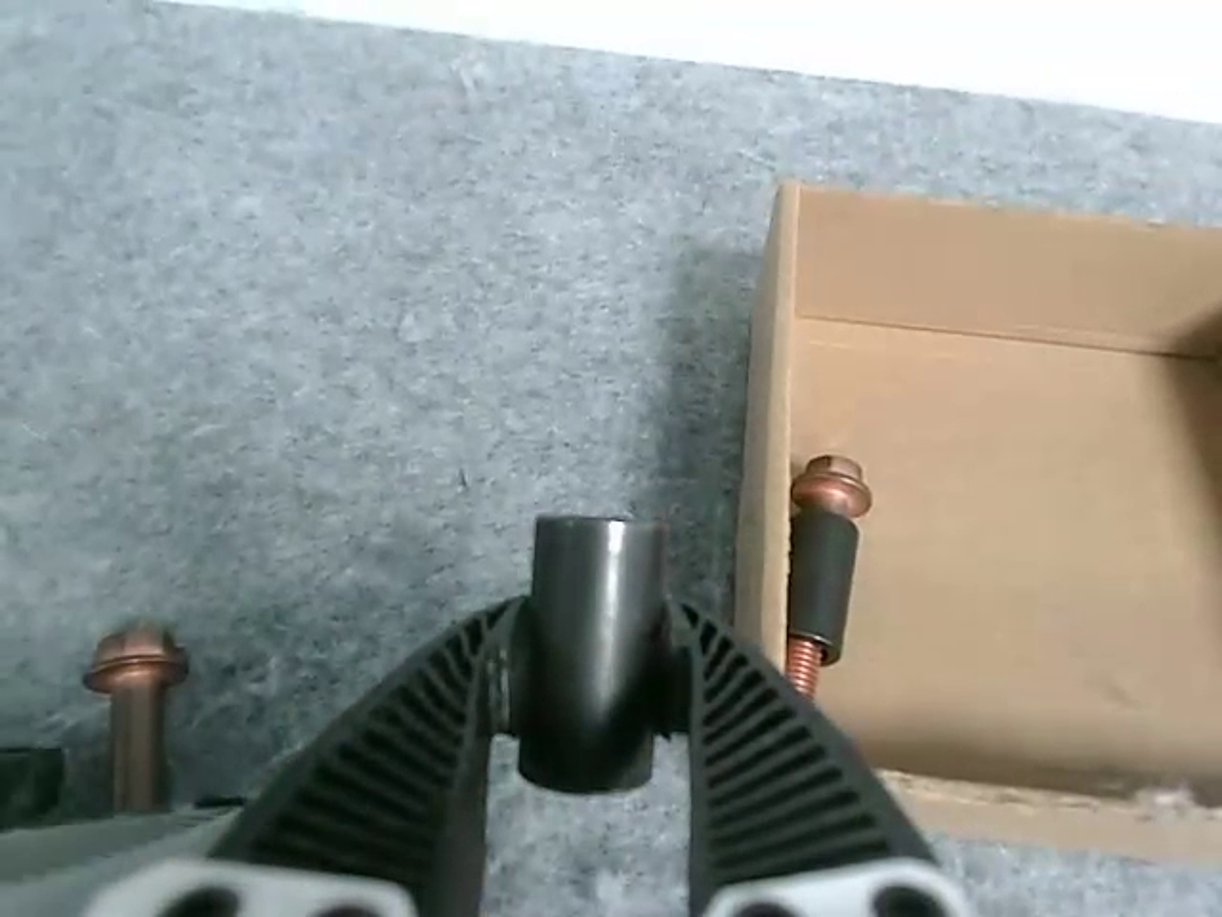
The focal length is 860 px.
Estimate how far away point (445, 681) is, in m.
0.100
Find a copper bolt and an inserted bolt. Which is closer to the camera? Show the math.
Copper bolt: at (138, 667), depth ≈ 18.5 cm
Inserted bolt: at (829, 495), depth ≈ 21.0 cm
Comparison: 18.5 < 21.0
Answer: copper bolt
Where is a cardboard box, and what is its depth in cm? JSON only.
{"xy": [1012, 363], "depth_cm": 25.6}
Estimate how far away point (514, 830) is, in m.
0.180
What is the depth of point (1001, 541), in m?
0.223
